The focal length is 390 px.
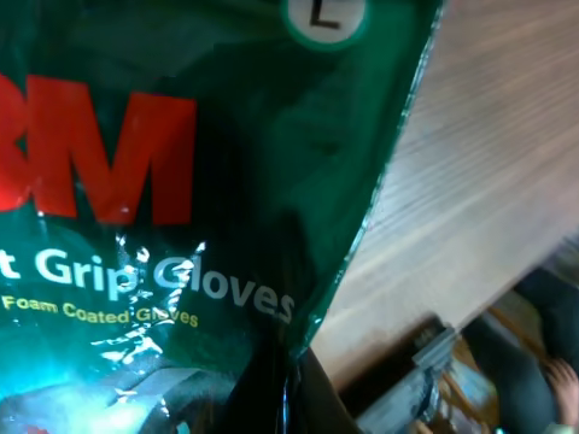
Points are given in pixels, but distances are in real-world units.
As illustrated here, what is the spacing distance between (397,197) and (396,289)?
0.082m

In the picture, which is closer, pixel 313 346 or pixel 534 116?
pixel 313 346

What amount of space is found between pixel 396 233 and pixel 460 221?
0.243 feet

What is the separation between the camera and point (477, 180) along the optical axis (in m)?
0.279

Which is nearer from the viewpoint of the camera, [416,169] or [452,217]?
[416,169]

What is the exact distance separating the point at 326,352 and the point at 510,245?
0.742 feet

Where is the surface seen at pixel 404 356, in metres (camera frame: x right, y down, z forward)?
(0.099, 0.119, 0.335)

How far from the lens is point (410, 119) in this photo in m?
0.209

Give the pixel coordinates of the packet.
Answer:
(120, 181)

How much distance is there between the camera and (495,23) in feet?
0.703

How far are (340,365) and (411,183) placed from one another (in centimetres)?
14.2

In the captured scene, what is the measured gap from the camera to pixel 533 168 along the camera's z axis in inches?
12.90

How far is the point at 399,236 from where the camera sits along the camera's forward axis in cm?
25.4

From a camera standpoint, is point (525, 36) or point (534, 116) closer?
point (525, 36)

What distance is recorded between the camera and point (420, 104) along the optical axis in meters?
0.208

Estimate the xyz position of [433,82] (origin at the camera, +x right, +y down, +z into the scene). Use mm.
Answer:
(76, -71, 206)

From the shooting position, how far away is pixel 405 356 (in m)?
0.334

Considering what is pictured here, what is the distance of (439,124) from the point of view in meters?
0.225
